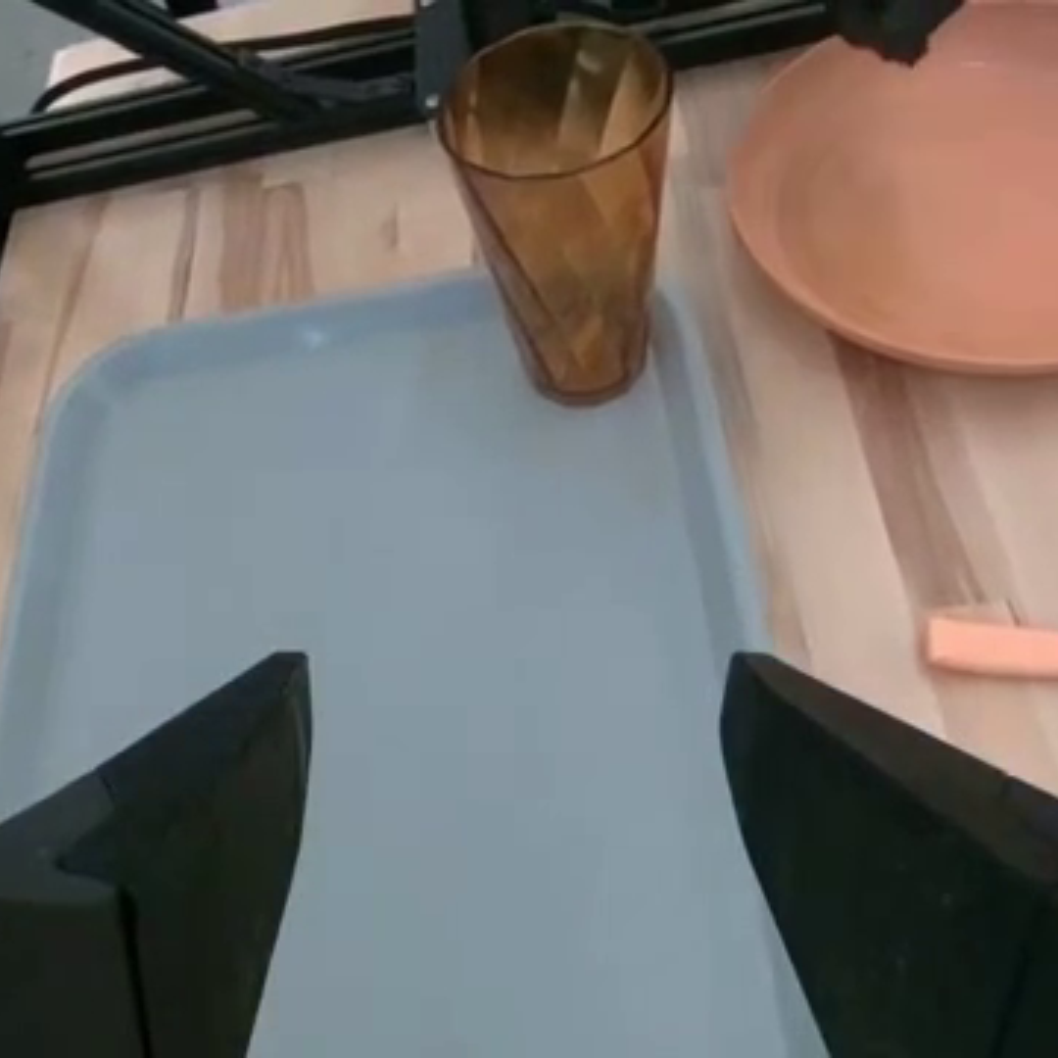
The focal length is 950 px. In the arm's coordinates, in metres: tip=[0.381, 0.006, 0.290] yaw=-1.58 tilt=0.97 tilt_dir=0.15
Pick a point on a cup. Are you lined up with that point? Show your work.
Cup: pixel (553, 116)
Where the gripper would land if it went straight down: (643, 1015)
Offset right in the picture ≈ 0.008 m (as if seen from straight overhead; perspective puts the point's pixel left of the landing spot)
Offset up in the picture ≈ 0.352 m
Picture right, in the arm's axes = (cos(yaw), sin(yaw)) = (cos(-1.58), sin(-1.58)) = (-0.009, -1.000)
Picture up, in the arm's axes = (-sin(yaw), cos(yaw)) = (1.000, -0.009)
Move = offset right * picture right + offset up * picture up = 0.008 * (-0.009, -1.000) + 0.352 * (1.000, -0.009) = (0.352, -0.011) m
Goal = tip + move = (0.381, 0.006) + (0.352, -0.011) = (0.733, -0.005) m
Length of the move = sqrt(0.352^2 + (-0.011)^2) = 0.352 m
Lined up (within 0.02 m)? 0.352 >= 0.02, so no
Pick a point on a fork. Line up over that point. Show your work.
Fork: pixel (965, 648)
Where the gripper would land if it went straight down: (643, 1015)
Offset right in the picture ≈ 0.146 m
Offset up in the picture ≈ 0.130 m
Picture right, in the arm's axes = (cos(yaw), sin(yaw)) = (cos(-1.58), sin(-1.58)) = (-0.009, -1.000)
Picture up, in the arm's axes = (-sin(yaw), cos(yaw)) = (1.000, -0.009)
Move = offset right * picture right + offset up * picture up = 0.146 * (-0.009, -1.000) + 0.130 * (1.000, -0.009) = (0.129, -0.147) m
Goal = tip + move = (0.381, 0.006) + (0.129, -0.147) = (0.510, -0.141) m
Length of the move = sqrt(0.129^2 + (-0.147)^2) = 0.196 m
Lined up before the move (within 0.02 m)? 0.196 >= 0.02, so no
